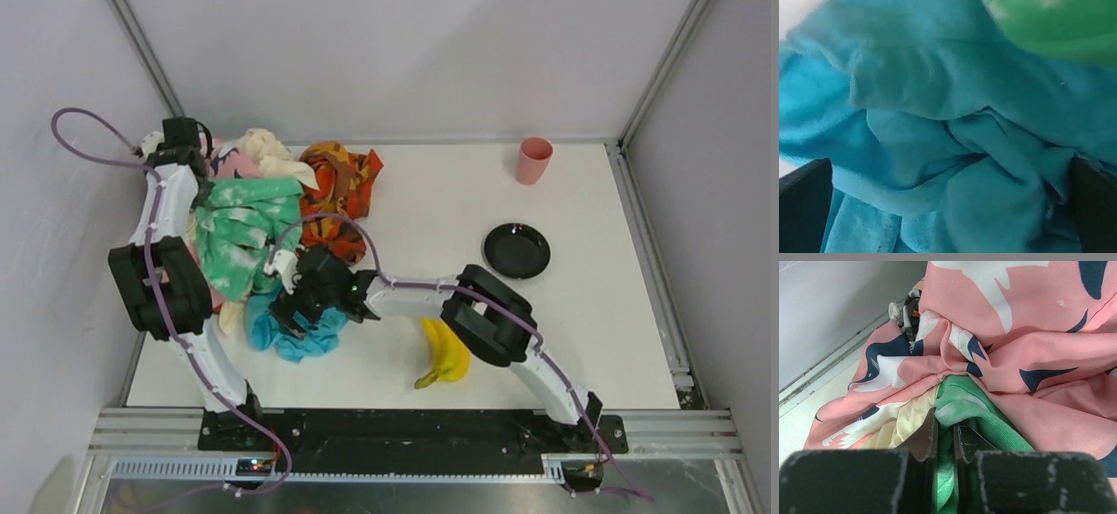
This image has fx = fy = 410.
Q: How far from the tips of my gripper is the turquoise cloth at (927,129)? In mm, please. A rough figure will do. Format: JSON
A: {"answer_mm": 20}
